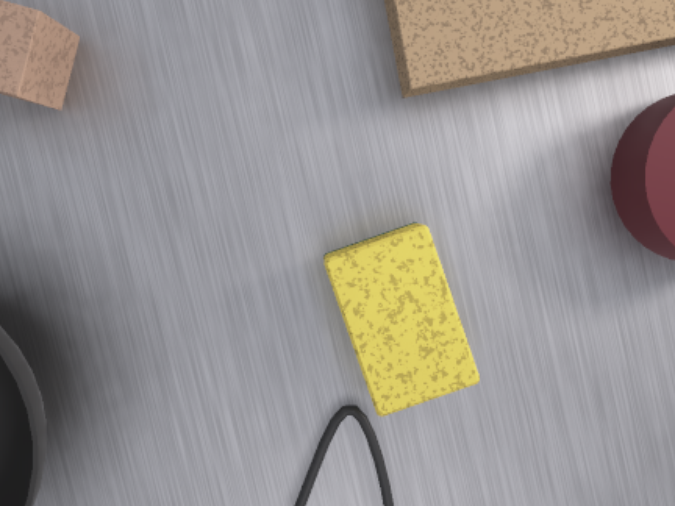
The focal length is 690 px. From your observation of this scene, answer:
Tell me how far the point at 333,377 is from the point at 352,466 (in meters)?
0.061

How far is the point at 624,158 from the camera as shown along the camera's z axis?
17.08 inches

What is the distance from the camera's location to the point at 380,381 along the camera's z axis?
41.8 cm

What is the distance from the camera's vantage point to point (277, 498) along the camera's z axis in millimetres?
465

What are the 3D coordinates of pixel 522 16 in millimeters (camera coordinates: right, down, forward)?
(109, -139, 401)

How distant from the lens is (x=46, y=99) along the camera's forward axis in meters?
0.410

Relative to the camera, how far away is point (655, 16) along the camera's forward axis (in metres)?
0.403

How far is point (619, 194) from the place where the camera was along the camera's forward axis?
441 mm

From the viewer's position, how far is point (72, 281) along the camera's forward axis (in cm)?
44.8

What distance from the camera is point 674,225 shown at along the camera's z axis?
40.7cm

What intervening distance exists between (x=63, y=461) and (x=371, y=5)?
36.0cm

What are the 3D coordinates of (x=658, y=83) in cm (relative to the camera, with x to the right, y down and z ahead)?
(20.8, -11.0, 44.7)

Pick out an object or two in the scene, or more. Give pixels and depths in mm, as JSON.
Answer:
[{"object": "sponge", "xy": [400, 317], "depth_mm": 415}]
